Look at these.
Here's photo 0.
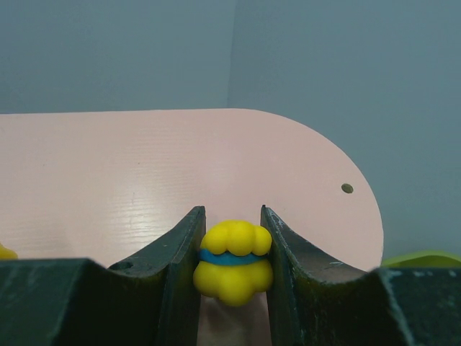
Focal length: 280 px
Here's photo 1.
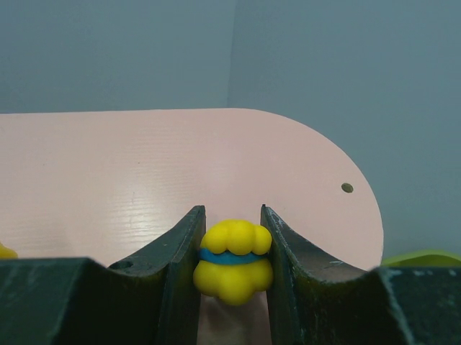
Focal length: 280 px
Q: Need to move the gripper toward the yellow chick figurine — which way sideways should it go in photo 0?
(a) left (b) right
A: (a)
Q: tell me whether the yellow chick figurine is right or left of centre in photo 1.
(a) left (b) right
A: (a)
